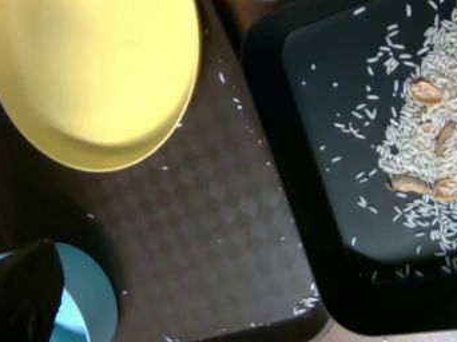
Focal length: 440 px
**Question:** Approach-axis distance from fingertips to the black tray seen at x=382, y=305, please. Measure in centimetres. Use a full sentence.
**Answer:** The remaining forward travel before the fingers are even with the black tray seen at x=382, y=305 is 12.1 cm.

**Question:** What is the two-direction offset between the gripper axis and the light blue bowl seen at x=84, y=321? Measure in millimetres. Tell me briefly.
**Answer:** Shift 131 mm to the left and 182 mm down.

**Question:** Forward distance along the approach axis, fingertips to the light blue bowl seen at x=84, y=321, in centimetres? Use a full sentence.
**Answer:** The approach depth from the fingertips to the light blue bowl seen at x=84, y=321 is about 14.4 cm.

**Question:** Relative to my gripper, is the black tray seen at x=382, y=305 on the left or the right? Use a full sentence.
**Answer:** The lateral correction needed for the black tray seen at x=382, y=305 is to the right.

